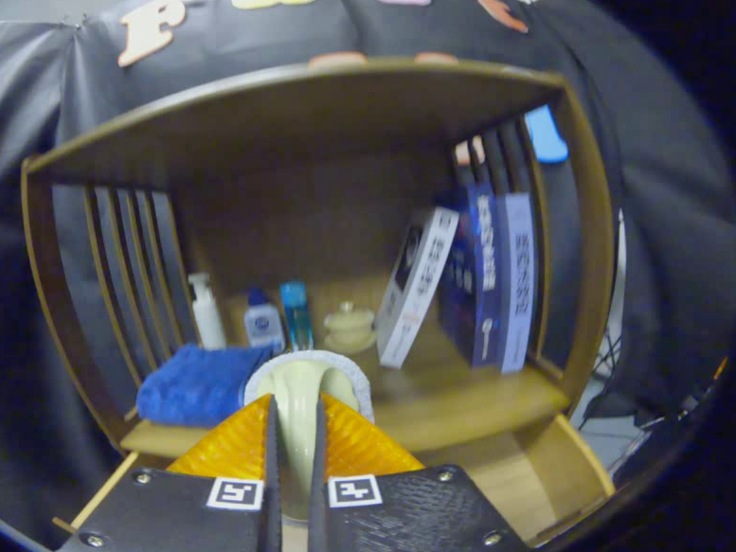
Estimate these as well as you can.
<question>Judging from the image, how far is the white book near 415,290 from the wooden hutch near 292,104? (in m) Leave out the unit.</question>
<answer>0.292</answer>
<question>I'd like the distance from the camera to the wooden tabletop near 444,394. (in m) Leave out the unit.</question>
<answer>0.353</answer>
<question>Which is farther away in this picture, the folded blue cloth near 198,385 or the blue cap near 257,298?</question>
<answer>blue cap</answer>
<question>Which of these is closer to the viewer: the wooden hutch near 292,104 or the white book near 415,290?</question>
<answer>wooden hutch</answer>
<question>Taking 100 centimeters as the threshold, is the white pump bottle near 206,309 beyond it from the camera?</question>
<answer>No</answer>
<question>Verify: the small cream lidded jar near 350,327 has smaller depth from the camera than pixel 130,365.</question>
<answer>No</answer>
